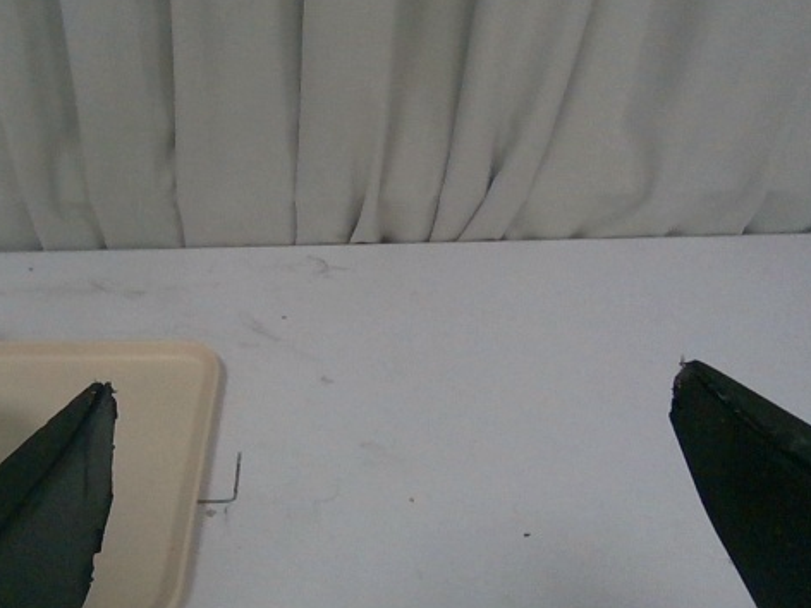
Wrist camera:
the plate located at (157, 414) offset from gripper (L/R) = left 11.1 centimeters
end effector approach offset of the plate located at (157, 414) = 25.7 centimeters
